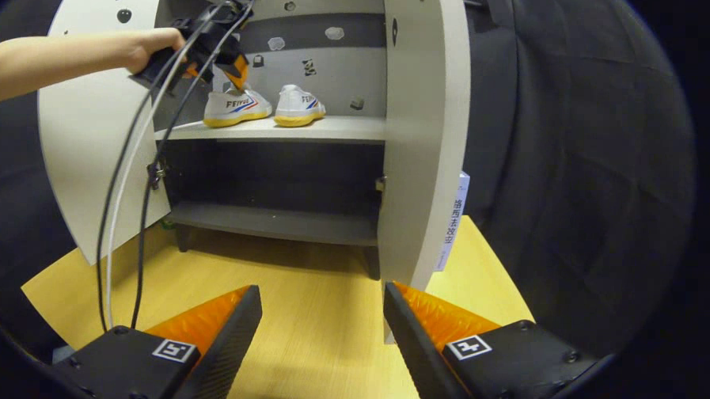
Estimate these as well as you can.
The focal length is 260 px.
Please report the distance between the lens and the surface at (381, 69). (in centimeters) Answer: 54.7
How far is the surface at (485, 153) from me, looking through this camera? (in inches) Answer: 33.4
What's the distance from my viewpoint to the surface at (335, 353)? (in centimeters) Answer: 32.4
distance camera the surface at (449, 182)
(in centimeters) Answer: 13.5
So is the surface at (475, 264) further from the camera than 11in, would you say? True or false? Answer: true
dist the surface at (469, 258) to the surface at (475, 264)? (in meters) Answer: 0.026
